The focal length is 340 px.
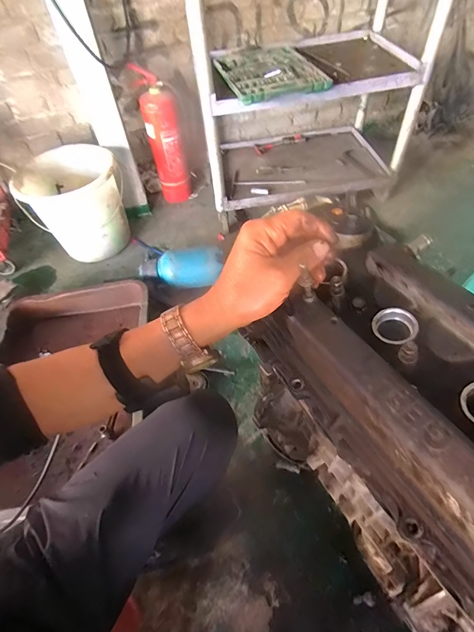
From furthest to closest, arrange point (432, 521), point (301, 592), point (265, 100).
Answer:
point (265, 100)
point (301, 592)
point (432, 521)

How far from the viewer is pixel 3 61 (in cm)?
107.4

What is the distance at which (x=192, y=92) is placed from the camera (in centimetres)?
130.9

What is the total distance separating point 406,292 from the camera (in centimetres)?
30.9

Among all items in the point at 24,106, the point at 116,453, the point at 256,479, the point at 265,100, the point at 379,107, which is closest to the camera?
the point at 116,453

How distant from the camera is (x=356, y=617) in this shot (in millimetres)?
598

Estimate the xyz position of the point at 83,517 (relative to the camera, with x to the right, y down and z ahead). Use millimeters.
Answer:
(-177, 233, 393)

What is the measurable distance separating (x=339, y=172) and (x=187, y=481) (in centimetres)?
122.9

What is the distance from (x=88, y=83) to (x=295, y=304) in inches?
51.42

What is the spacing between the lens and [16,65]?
109.4cm

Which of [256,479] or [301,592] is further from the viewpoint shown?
[256,479]

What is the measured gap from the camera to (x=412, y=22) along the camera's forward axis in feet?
4.471

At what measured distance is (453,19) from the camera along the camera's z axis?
4.349 feet

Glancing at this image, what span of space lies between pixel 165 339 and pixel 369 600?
64.5 centimetres

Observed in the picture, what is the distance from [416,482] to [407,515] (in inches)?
1.35

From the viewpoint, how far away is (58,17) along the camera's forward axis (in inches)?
39.56

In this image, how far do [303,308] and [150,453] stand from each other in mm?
265

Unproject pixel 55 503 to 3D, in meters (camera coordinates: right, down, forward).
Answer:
(-0.222, 0.229, 0.414)

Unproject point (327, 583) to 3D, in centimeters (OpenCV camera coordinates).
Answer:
(16.9, 50.0, 63.5)

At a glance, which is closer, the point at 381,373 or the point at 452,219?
the point at 381,373

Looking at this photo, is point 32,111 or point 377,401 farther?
point 32,111

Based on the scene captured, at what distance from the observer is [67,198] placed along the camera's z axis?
40.68 inches

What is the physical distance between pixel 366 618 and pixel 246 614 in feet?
0.702
